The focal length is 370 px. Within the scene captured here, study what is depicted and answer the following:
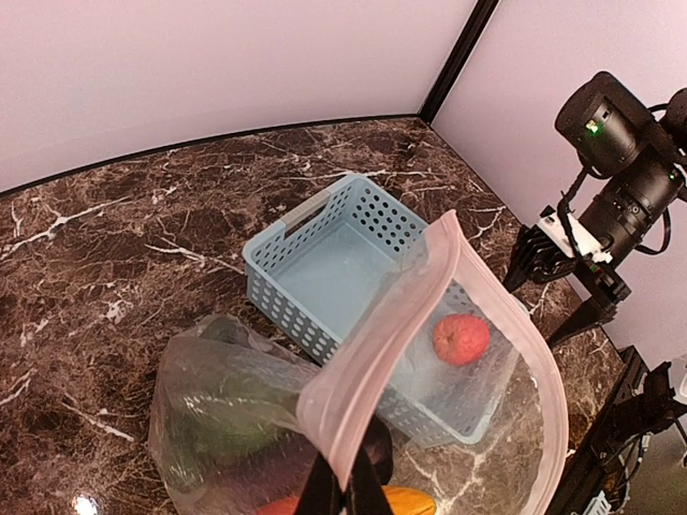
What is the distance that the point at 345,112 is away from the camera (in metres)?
0.713

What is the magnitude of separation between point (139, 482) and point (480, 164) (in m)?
0.861

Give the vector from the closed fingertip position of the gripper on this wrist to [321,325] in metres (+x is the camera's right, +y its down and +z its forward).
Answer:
(-0.014, 0.007, 0.240)

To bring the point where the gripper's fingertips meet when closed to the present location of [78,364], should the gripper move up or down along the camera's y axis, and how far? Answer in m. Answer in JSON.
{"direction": "down", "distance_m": 0.054}

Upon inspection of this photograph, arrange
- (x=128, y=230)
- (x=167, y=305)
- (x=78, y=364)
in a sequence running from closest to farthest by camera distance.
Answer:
(x=78, y=364), (x=167, y=305), (x=128, y=230)

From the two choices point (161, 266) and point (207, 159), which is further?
point (207, 159)

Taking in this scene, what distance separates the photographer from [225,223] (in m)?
0.466

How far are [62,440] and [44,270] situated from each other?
20.2 cm

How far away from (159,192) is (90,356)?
0.796ft

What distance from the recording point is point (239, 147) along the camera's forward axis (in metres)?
0.561

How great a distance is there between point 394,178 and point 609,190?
1.351 feet

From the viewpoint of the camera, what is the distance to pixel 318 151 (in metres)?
0.612

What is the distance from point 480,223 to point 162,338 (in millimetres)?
546

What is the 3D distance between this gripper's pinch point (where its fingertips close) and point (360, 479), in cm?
2.4

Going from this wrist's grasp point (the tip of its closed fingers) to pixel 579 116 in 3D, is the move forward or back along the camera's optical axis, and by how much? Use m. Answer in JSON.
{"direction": "forward", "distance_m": 0.130}

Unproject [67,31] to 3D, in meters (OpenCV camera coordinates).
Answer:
(-0.326, -0.277, 0.305)

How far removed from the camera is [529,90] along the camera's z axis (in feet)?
2.095

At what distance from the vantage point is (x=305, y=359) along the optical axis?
1.267 ft

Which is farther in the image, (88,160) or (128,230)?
(88,160)

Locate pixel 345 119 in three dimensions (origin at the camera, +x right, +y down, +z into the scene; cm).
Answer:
(2.2, -27.9, 70.4)

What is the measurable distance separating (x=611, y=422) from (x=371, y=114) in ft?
2.486

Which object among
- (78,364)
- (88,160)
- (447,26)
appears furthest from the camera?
(447,26)

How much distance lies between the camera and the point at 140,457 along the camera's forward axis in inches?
10.95

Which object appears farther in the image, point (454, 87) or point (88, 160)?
point (454, 87)

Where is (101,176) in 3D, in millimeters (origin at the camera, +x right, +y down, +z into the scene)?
(-335, -119, 448)

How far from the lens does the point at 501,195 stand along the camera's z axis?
77.6cm

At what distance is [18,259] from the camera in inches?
13.34
